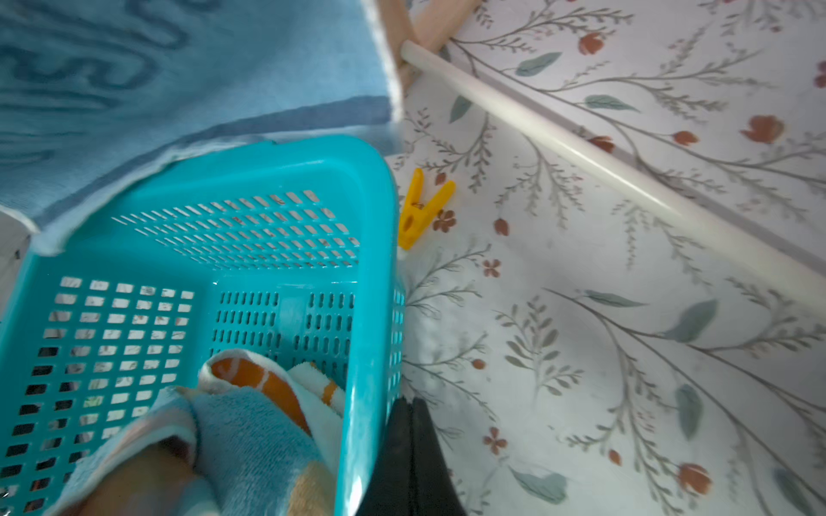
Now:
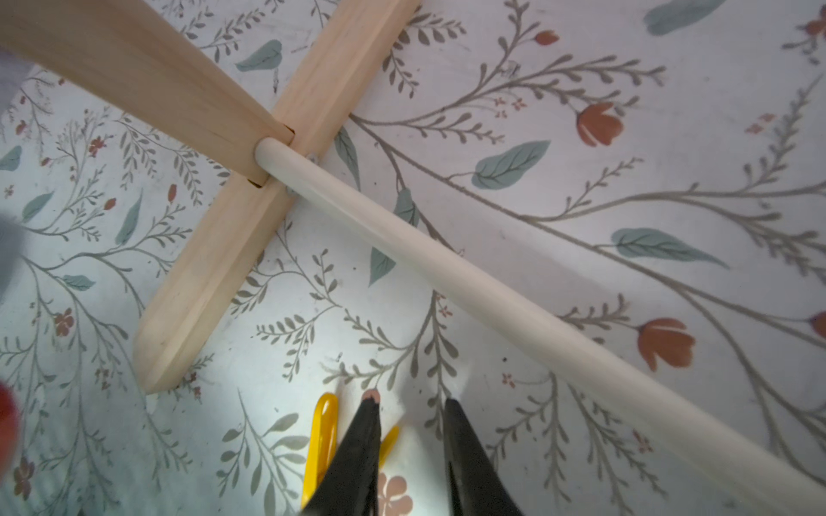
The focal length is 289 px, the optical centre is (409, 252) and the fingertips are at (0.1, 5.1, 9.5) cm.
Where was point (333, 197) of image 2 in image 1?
[443, 68]
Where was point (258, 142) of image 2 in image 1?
[403, 41]
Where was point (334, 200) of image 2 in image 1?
[444, 70]
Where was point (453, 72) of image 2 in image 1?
[515, 15]
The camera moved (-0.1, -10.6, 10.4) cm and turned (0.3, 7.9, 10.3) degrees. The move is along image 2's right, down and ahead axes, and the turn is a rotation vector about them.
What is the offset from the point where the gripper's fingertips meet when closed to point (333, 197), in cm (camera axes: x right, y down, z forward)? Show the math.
Match in image 1: (443, 68)
Lens distortion: small, but non-square pixels can throw off triangulation
Depth ≈ 11.0 cm
Right of the camera = (x − centre x) × depth ÷ focal length = (333 − 409) × 11.0 ÷ 289 = -2.9 cm
Down from the camera = (y − centre y) × depth ÷ focal length = (197 − 252) × 11.0 ÷ 289 = -2.1 cm
From the fingertips = (right, down, depth) − fingertips = (-2.9, -2.1, 11.0) − (0.1, 5.1, 9.5) = (-3.0, -7.2, 1.5) cm
Between the fingers? no
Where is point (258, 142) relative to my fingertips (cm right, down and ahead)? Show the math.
Match in image 1: (403, 41)
Lens distortion: small, but non-square pixels can throw off triangulation
Depth ≈ 12.1 cm
Right of the camera ≈ -6.3 cm
Down from the camera ≈ -4.3 cm
From the fingertips = (right, down, depth) − fingertips = (-6.3, -4.3, 12.1) − (0.1, 5.1, 9.5) = (-6.4, -9.4, 2.6) cm
Between the fingers? no
